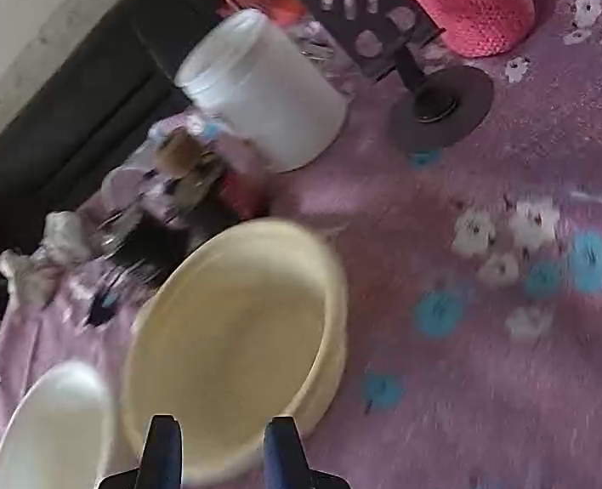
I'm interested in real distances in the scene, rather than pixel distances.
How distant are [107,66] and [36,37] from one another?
35.9 centimetres

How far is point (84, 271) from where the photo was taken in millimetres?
572

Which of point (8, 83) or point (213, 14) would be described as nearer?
point (213, 14)

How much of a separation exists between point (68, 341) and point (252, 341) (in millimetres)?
280

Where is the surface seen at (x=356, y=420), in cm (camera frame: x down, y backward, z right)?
(8.5, -24.4, 2.9)

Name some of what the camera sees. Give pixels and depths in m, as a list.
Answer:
- cream bowl (233, 343): 0.325 m
- white bowl (49, 457): 0.339 m
- black sofa (98, 107): 1.446 m

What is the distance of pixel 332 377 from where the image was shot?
0.759 ft

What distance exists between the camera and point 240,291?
0.320m

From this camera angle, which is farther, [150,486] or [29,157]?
[29,157]

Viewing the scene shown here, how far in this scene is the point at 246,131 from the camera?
0.377 m

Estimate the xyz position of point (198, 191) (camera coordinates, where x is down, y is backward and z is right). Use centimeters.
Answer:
(-3.8, -37.1, -7.3)

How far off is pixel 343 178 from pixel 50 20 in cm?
154.6

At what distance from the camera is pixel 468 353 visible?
0.741 feet

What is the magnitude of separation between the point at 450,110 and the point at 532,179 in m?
0.094

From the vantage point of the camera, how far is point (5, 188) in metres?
1.555

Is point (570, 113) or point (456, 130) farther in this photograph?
point (456, 130)

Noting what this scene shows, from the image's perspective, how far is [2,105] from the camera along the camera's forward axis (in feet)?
5.247

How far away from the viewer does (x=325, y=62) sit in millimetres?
476
